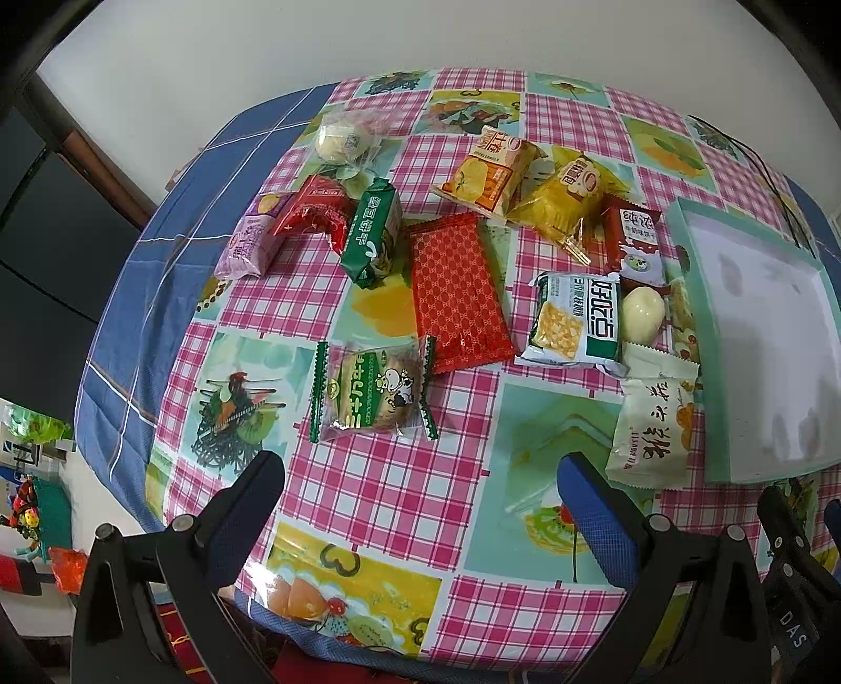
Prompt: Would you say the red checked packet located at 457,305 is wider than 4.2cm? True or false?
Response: true

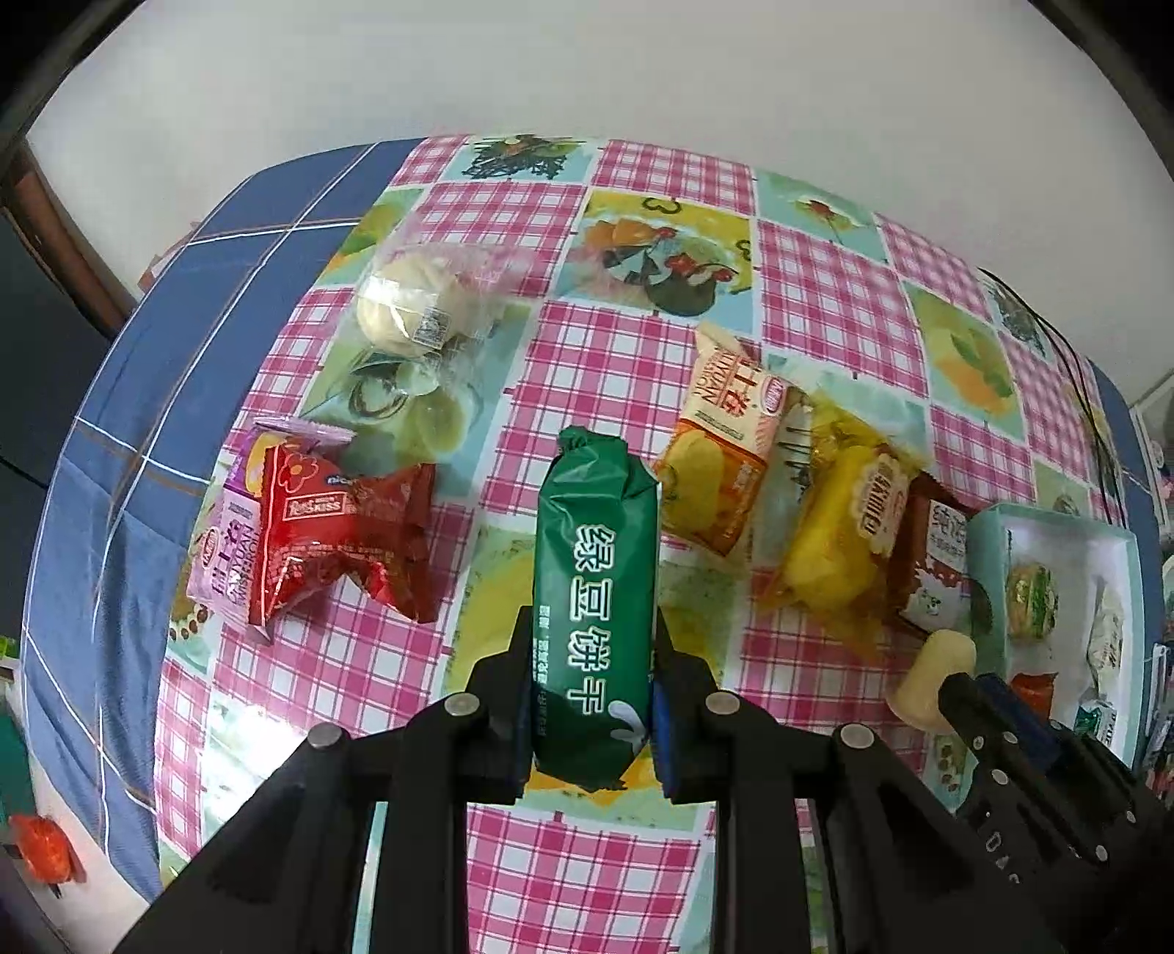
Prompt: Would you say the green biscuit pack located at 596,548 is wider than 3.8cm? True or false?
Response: false

